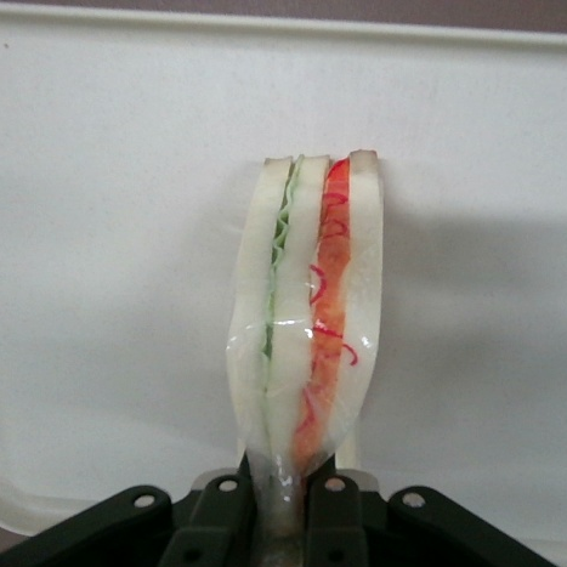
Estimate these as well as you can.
Query: Need depth of the sandwich from the camera. Answer in a sentence.
Result: The camera is 13.4 cm from the sandwich.
Query: teleop here, will the sandwich fit between the pads at 6.4 cm open?
Result: yes
